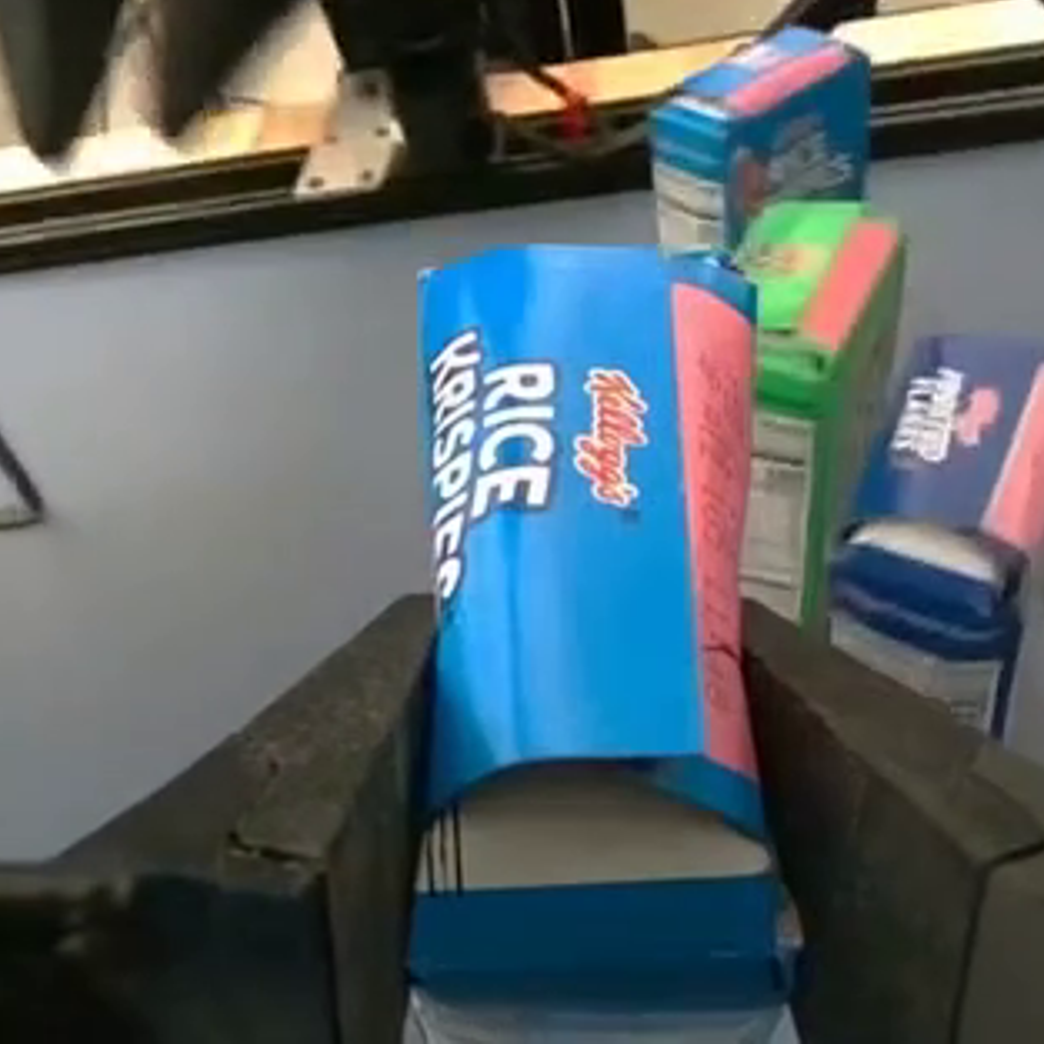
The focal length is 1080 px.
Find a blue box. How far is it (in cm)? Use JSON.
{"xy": [598, 892], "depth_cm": 8.4}
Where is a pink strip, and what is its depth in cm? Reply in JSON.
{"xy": [712, 331], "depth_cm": 11.1}
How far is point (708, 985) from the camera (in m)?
0.087
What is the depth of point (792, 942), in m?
0.085
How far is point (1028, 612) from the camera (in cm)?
21.2
